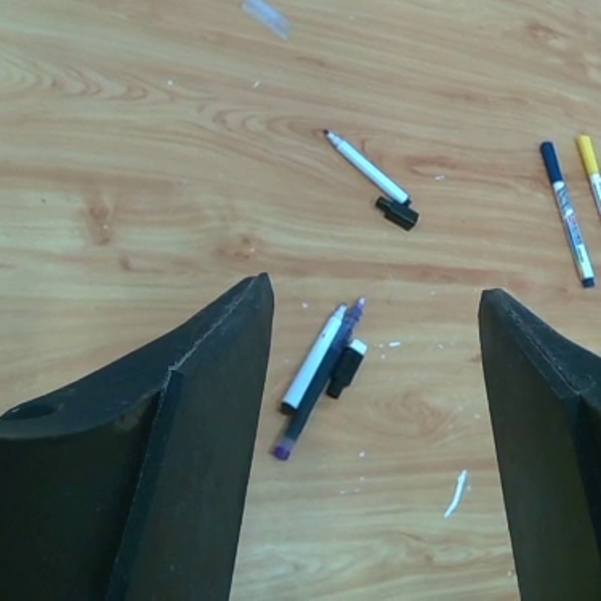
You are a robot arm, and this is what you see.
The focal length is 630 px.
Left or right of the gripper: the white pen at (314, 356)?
The answer is left.
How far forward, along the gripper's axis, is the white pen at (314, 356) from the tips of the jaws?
Close to 11.0cm.
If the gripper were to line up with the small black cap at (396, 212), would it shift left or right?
Right.
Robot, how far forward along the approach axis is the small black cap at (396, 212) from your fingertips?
Around 22.8cm to go.
